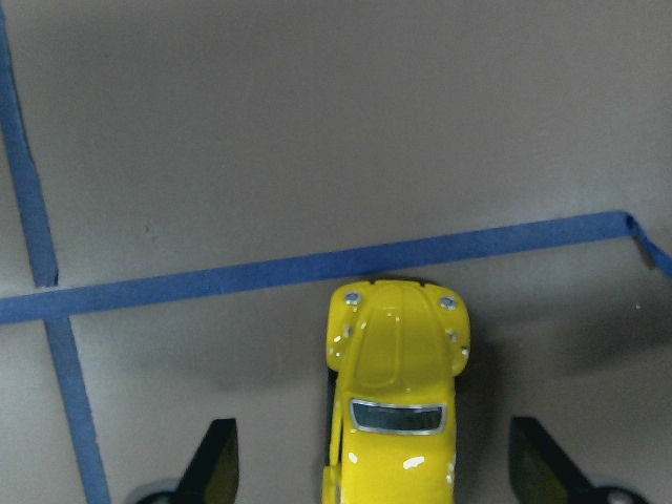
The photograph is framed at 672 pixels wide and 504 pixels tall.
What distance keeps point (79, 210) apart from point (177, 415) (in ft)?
0.286

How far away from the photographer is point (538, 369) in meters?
0.185

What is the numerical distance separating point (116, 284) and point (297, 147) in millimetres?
86

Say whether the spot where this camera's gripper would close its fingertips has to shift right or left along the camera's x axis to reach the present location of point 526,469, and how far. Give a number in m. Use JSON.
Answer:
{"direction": "right", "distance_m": 0.035}

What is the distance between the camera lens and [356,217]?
179 mm

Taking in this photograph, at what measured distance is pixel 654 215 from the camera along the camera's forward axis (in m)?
0.176

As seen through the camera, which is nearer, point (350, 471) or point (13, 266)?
point (350, 471)

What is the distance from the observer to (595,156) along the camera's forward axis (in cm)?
17.4

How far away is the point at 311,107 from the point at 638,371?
0.517 feet

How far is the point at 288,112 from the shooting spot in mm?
175

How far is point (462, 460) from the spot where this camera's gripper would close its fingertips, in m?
0.053

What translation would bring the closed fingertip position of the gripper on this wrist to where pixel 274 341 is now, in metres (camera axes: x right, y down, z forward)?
(-0.037, -0.024, 0.026)

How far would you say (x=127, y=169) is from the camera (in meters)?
0.179

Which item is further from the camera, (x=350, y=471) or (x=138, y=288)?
(x=138, y=288)

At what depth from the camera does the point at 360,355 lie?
159mm

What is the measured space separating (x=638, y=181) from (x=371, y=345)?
114mm

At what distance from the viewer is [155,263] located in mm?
183

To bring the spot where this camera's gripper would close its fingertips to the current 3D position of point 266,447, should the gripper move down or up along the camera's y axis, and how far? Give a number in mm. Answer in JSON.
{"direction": "down", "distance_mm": 19}

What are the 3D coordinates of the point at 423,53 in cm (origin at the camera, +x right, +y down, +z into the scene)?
(2.9, -7.0, 17.1)

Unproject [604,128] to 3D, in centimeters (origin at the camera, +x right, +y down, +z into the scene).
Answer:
(9.4, -4.4, 17.3)

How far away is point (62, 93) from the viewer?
0.577 ft

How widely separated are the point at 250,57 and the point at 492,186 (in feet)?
0.323

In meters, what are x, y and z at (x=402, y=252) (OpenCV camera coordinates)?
(0.023, 0.000, 0.180)

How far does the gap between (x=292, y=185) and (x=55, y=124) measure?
90 mm
